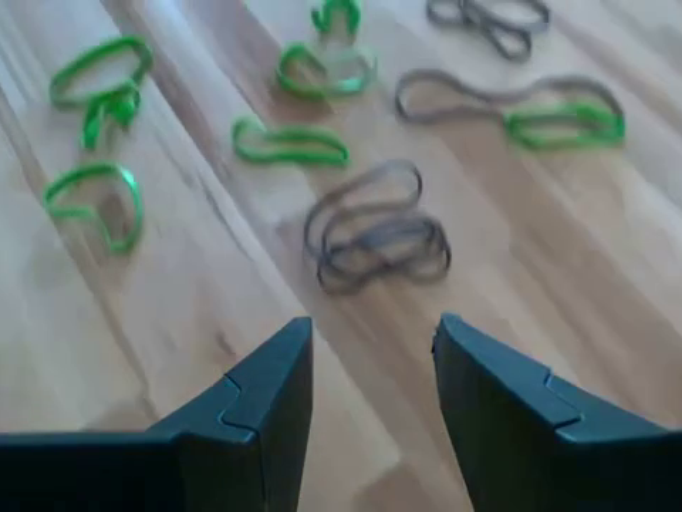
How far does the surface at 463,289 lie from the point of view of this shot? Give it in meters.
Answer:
Estimated at 0.260m.
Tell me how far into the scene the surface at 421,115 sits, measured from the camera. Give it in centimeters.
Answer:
Close to 30.4cm.
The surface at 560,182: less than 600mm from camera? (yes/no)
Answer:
yes
